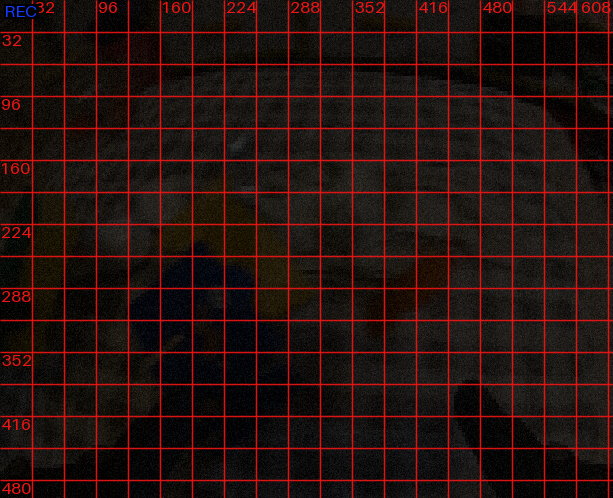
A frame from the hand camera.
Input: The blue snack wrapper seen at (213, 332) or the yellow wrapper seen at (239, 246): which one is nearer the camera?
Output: blue snack wrapper
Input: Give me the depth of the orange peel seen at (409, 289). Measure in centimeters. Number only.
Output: 16.2
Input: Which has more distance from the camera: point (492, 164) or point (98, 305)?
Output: point (492, 164)
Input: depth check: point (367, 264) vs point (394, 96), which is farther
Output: point (394, 96)
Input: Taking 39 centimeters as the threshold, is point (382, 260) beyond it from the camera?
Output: No
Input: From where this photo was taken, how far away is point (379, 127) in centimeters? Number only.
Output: 28.5
